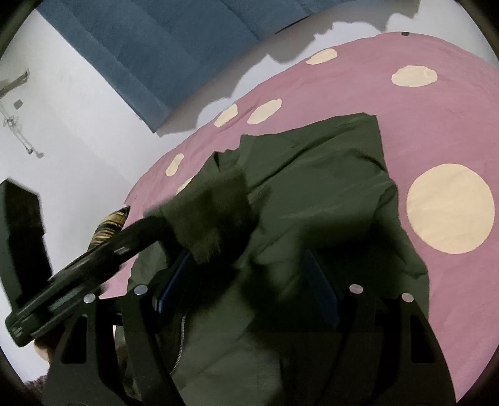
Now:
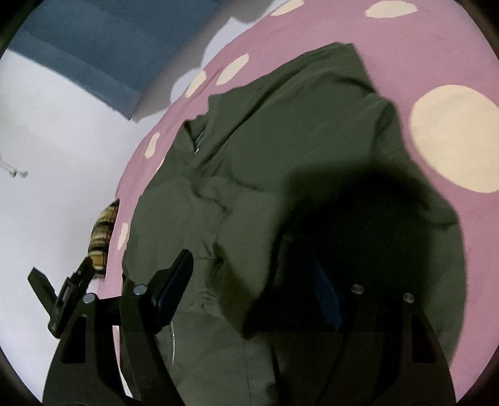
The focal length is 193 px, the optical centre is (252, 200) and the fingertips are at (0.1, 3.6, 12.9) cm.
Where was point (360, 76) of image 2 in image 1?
[376, 156]
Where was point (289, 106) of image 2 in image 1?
[319, 169]
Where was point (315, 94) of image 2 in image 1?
[342, 163]
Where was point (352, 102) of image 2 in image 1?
[367, 177]
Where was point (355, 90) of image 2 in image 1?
[370, 166]
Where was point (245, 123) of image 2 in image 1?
[278, 173]
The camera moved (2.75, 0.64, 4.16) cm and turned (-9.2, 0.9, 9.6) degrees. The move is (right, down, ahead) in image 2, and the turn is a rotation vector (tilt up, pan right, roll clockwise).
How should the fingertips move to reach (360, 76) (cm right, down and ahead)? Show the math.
Match in image 1: (376, 156)
Lens distortion: too large to triangulate
Depth by eye ≈ 11.3 cm
Right of the camera ≈ 8.7 cm
Down from the camera ≈ -9.9 cm
Offset = (right, down, depth) − fingertips = (8.7, -9.9, 11.3) − (0.1, 3.6, 12.9) = (8.6, -13.5, -1.6) cm
Would closing now pinch that exact spot? no
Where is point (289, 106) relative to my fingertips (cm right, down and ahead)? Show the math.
Match in image 1: (319, 169)
Lens distortion: too large to triangulate
Depth by eye ≈ 15.4 cm
Right of the camera ≈ 3.3 cm
Down from the camera ≈ -8.3 cm
Offset = (right, down, depth) − fingertips = (3.3, -8.3, 15.4) − (0.1, 3.6, 12.9) = (3.2, -11.9, 2.5) cm
Would closing now pinch that exact spot? no
